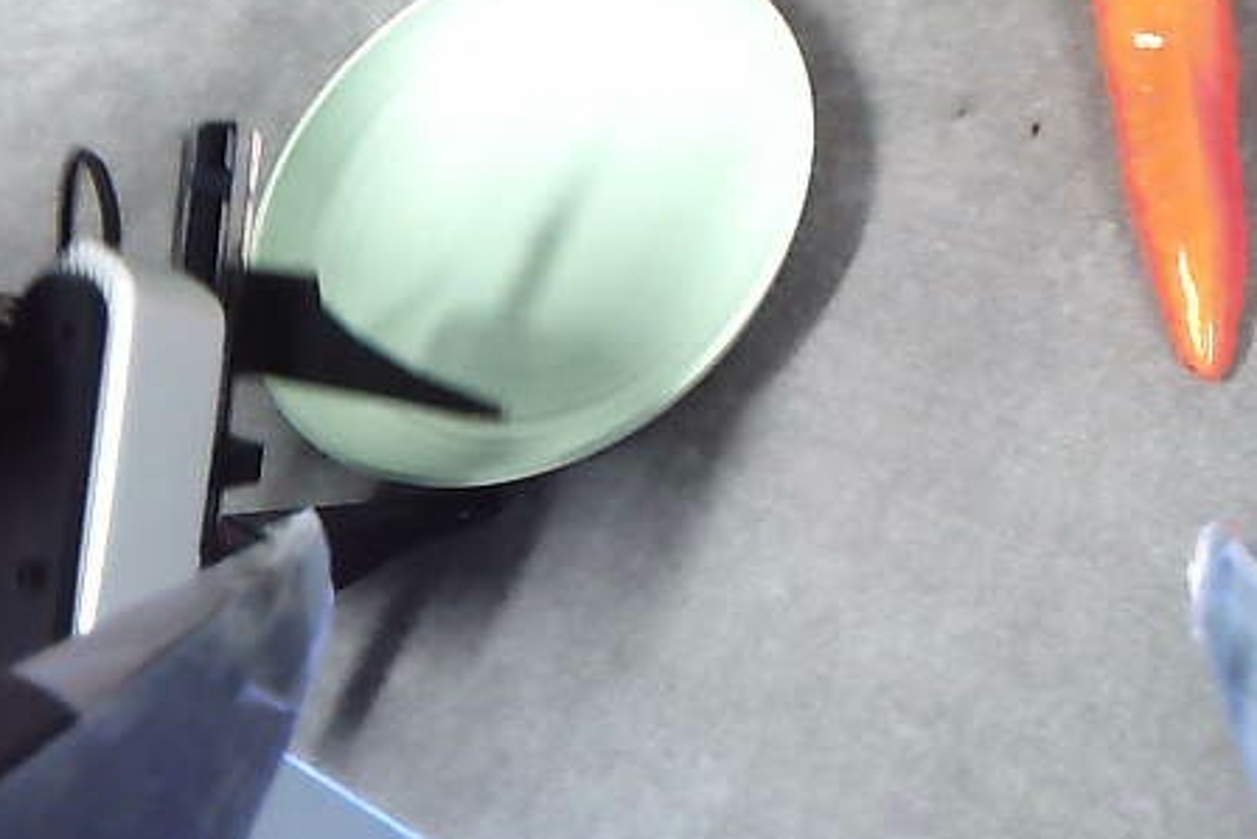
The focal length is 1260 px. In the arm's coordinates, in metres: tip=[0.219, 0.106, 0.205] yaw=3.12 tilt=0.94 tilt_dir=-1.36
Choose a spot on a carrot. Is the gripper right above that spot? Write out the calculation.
Carrot: pixel (1171, 110)
Going straight down, the gripper lands at: (1006, 837)
Offset right in the picture ~ 0.062 m
Offset up in the picture ~ 0.168 m
Picture right, in the arm's axes = (cos(yaw), sin(yaw)) = (cos(3.12), sin(3.12)) = (-1.000, 0.022)
Picture up, in the arm's axes = (-sin(yaw), cos(yaw)) = (-0.022, -1.000)
Move = offset right * picture right + offset up * picture up = 0.062 * (-1.000, 0.022) + 0.168 * (-0.022, -1.000) = (-0.066, -0.167) m
Goal = tip + move = (0.219, 0.106) + (-0.066, -0.167) = (0.153, -0.061) m
Distance to move = sqrt((-0.066)**2 + (-0.167)**2) = 0.180 m
Lined up (within 0.02 m)? 0.180 >= 0.02, so no
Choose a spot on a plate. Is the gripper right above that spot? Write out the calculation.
Plate: pixel (556, 183)
Going straight down, the gripper lands at: (1006, 837)
Offset right in the picture ~ -0.133 m
Offset up in the picture ~ 0.208 m
Picture right, in the arm's axes = (cos(yaw), sin(yaw)) = (cos(3.12), sin(3.12)) = (-1.000, 0.022)
Picture up, in the arm's axes = (-sin(yaw), cos(yaw)) = (-0.022, -1.000)
Move = offset right * picture right + offset up * picture up = -0.133 * (-1.000, 0.022) + 0.208 * (-0.022, -1.000) = (0.128, -0.211) m
Goal = tip + move = (0.219, 0.106) + (0.128, -0.211) = (0.347, -0.105) m
Distance to move = sqrt(0.128**2 + (-0.211)**2) = 0.247 m
Lined up (within 0.02 m)? 0.247 >= 0.02, so no
